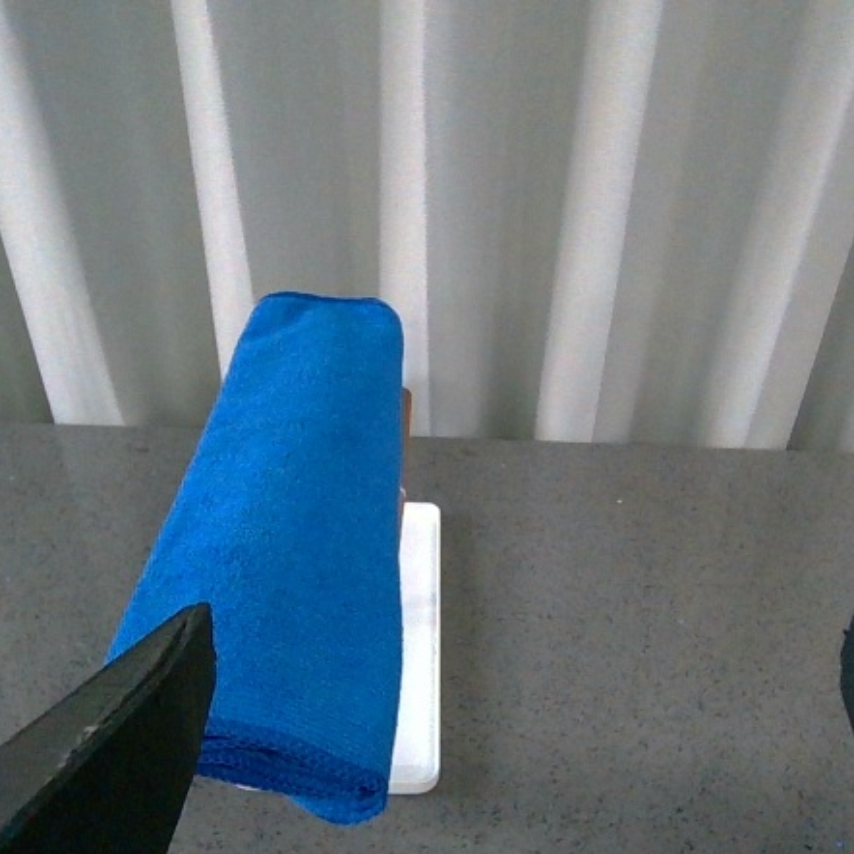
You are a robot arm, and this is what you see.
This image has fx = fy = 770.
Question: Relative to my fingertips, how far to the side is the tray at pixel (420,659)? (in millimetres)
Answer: left by 27

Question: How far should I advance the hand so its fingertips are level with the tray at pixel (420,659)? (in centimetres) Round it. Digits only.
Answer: 27

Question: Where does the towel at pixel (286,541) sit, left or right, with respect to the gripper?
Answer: left

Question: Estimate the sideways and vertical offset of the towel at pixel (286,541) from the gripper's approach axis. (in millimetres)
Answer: left by 75, then down by 110

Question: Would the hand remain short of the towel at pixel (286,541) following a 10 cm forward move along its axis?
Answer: Yes

